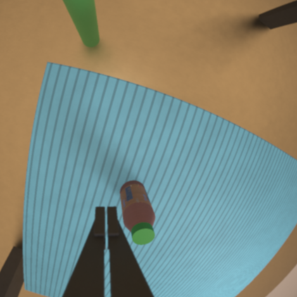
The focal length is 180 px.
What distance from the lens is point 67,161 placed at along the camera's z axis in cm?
28.5

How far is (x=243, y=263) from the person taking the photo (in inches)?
20.34

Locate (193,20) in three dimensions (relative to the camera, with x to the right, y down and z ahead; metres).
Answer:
(0.304, -0.722, 0.862)

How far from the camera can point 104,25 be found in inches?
30.42

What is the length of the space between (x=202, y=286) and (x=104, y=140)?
2.028 ft

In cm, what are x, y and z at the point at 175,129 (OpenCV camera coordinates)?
(4.6, -3.2, 31.1)

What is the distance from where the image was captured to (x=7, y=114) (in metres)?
0.774

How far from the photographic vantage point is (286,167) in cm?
41.7

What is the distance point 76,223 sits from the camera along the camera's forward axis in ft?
1.064

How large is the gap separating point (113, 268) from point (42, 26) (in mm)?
1075

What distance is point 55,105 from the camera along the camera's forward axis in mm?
255

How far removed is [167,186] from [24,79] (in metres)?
0.904

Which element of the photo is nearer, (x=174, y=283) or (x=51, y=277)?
(x=51, y=277)

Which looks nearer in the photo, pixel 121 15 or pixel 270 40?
pixel 121 15

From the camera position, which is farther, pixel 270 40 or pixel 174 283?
pixel 270 40

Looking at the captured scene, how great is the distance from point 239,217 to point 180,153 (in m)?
0.267

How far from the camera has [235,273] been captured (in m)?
0.534
